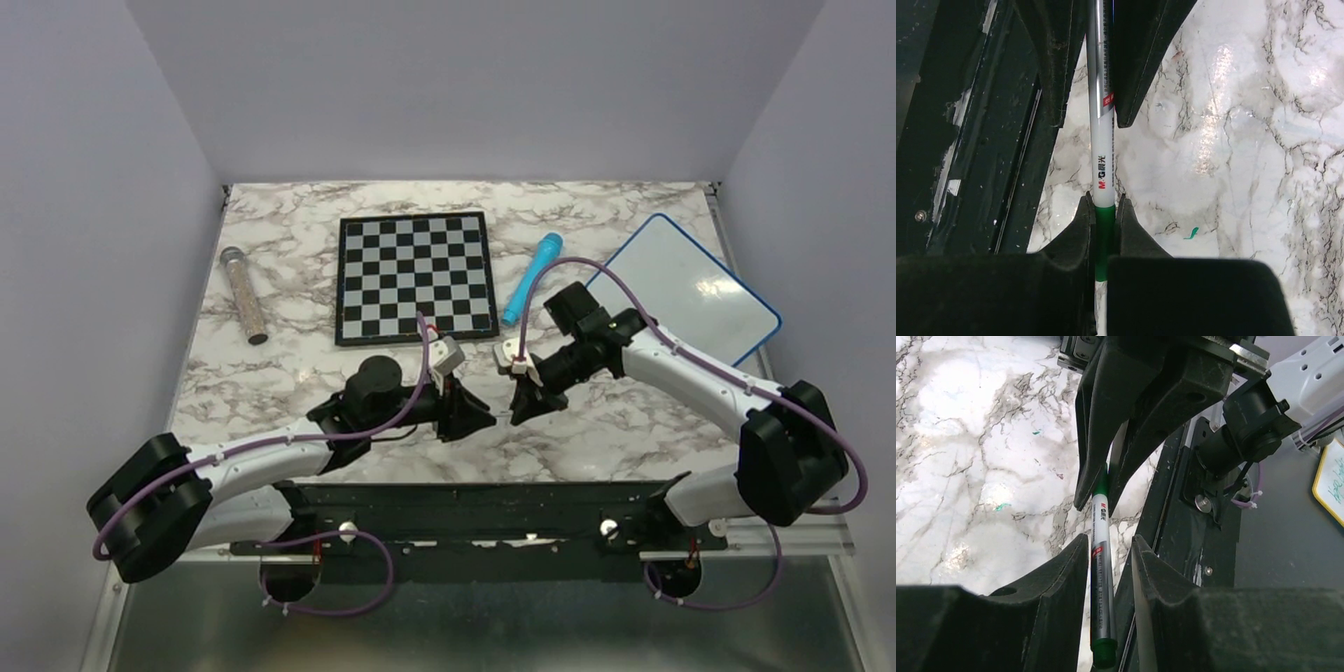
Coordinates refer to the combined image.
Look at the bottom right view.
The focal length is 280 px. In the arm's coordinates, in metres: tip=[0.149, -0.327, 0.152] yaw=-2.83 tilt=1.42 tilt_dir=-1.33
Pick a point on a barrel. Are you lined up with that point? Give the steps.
Barrel: pixel (1100, 574)
Spot straight below the gripper: (1110, 541)
Error right in the picture ≈ -0.008 m
Error up in the picture ≈ -0.021 m
Picture right, in the arm's axes = (cos(yaw), sin(yaw)) = (cos(-2.83), sin(-2.83)) = (-0.952, -0.307)
Picture up, in the arm's axes = (-sin(yaw), cos(yaw)) = (0.307, -0.952)
Move = error right * picture right + error up * picture up = -0.008 * (-0.952, -0.307) + (-0.021) * (0.307, -0.952) = (0.001, 0.022) m
Goal = tip + move = (0.149, -0.327) + (0.001, 0.022) = (0.150, -0.305) m
Length of the move = sqrt(0.001^2 + 0.022^2) = 0.022 m
Lined up (within 0.02 m)? 0.022 >= 0.02, so no
